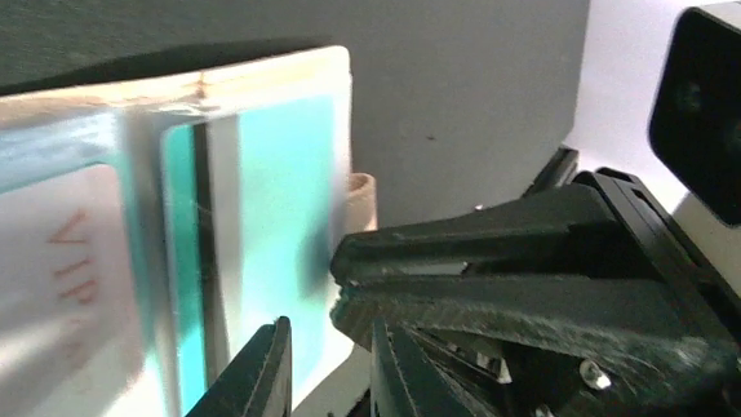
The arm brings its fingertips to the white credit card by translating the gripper 1.7 inches left, 0.8 inches up and 0.7 inches back.
